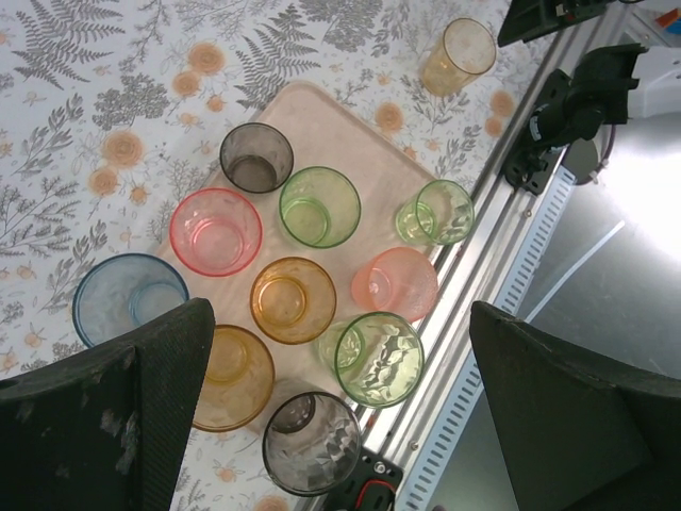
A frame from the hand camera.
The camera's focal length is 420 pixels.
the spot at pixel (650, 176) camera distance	662 mm
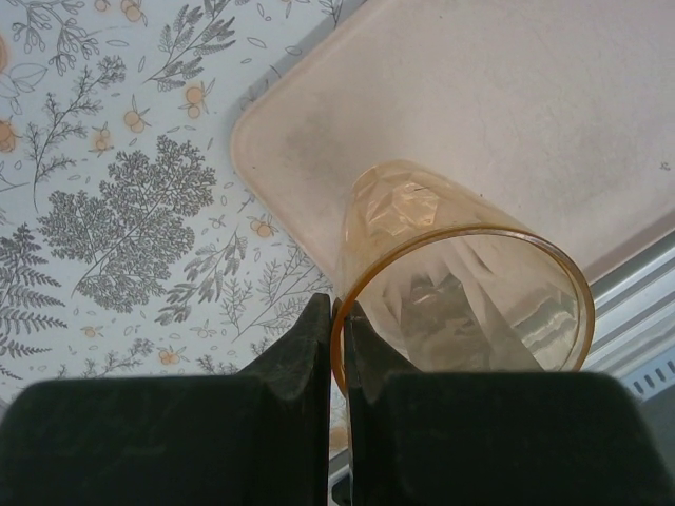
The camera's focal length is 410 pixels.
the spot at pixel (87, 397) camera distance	33 mm
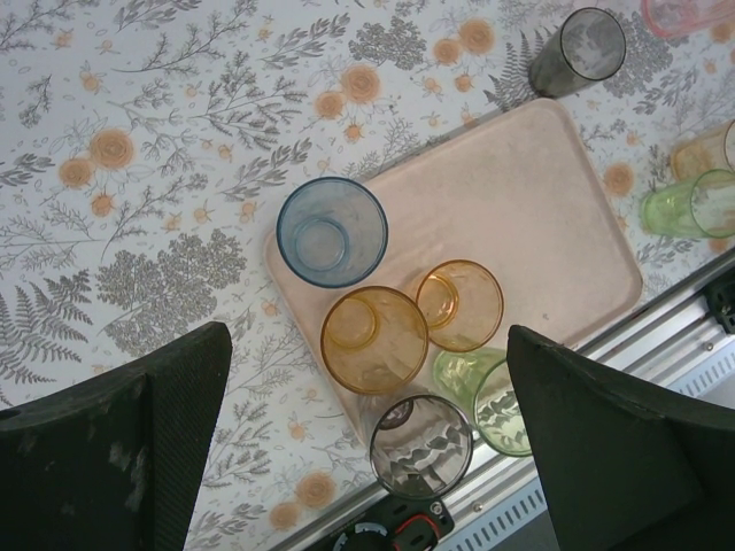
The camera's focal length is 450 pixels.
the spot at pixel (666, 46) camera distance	547 mm
